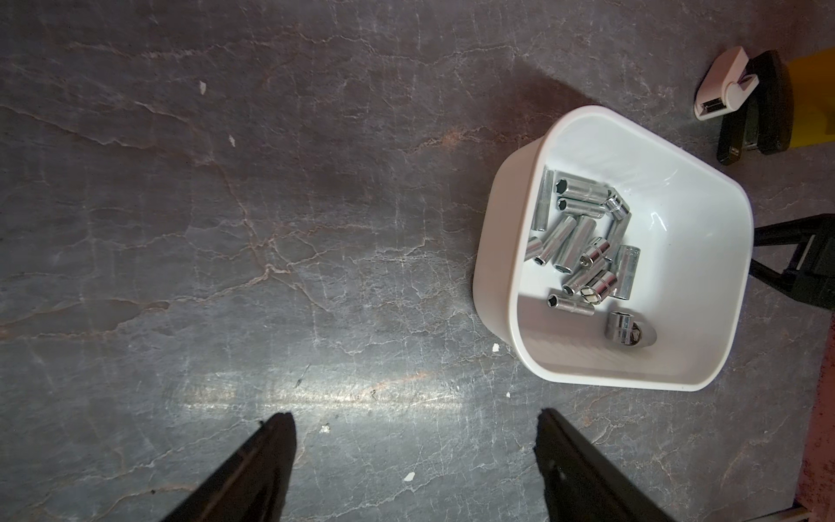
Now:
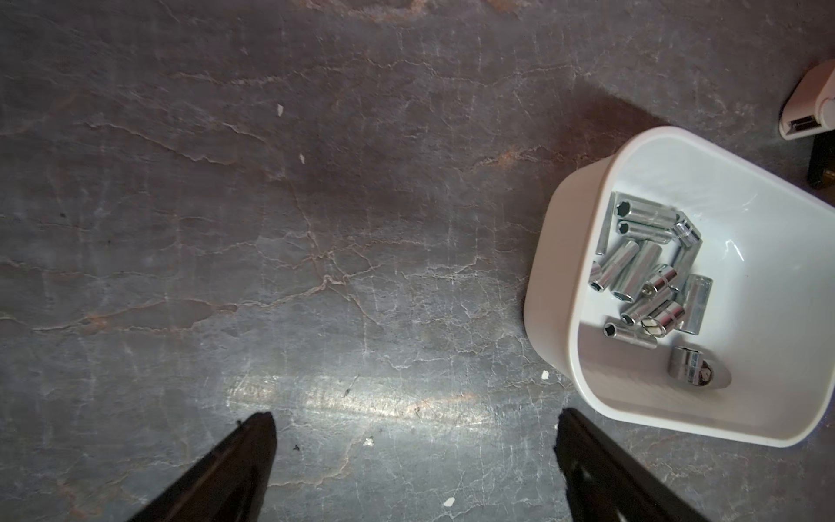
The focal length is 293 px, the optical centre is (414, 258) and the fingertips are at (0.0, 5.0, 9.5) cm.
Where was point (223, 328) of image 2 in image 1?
[154, 327]
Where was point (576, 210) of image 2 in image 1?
[513, 189]
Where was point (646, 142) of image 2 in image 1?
[574, 120]
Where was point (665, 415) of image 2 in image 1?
[603, 374]
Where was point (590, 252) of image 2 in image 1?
[525, 229]
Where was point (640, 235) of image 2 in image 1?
[577, 210]
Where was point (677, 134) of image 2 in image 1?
[602, 113]
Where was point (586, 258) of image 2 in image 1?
[522, 235]
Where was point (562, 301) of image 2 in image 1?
[502, 278]
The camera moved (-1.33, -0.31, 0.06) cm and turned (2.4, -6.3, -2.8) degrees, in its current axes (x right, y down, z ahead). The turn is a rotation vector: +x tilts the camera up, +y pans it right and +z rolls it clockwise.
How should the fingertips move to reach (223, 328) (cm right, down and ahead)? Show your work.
Same point in image 1: (154, 327)
Lens distortion: small
With the camera's turn undone = (154, 327) rotated by (-2.4, 6.3, 2.8) degrees = (202, 323)
Disparity in x = 202 − 223 = -21 px
Pixels from centre = 202 − 414 = -212 px
Depth = (focal length × move right − pixels from centre × move ahead) / disparity = (293 × (-1.33) − (-212) × 0.06) / (-21) = (-389.69 − (-12.72)) / (-21) = -376.97 / (-21) = 18.0 cm
Right of the camera ≈ -11.7 cm
Down from the camera ≈ 4.0 cm
From the fingertips = (right, down, depth) − fingertips = (-11.7, 4.0, 18.0) − (0.0, 5.0, 9.5) = (-11.7, -1.0, 8.5) cm
If I closed now, would that point be between the fingertips? no
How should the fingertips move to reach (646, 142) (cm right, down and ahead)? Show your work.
Same point in image 1: (574, 120)
Lens distortion: small
With the camera's turn undone = (574, 120) rotated by (-2.4, 6.3, 2.8) degrees = (622, 135)
Disparity in x = 622 − 646 = -24 px
Pixels from centre = 622 − 414 = 208 px
Depth = (focal length × move right − pixels from centre × move ahead) / disparity = (293 × (-1.33) − 208 × 0.06) / (-24) = (-389.69 − 12.48) / (-24) = -402.17 / (-24) = 16.8 cm
Right of the camera ≈ 13.4 cm
Down from the camera ≈ -6.3 cm
From the fingertips = (right, down, depth) − fingertips = (13.4, -6.3, 16.8) − (0.0, 5.0, 9.5) = (13.4, -11.3, 7.3) cm
If I closed now, would that point be between the fingertips? no
